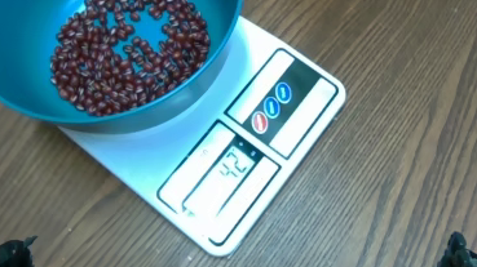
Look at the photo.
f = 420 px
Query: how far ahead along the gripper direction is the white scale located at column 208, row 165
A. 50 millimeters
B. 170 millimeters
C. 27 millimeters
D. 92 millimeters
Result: B. 170 millimeters
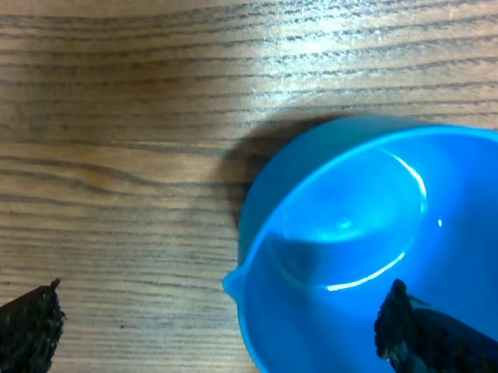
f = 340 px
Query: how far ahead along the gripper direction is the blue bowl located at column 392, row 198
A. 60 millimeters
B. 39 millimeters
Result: B. 39 millimeters
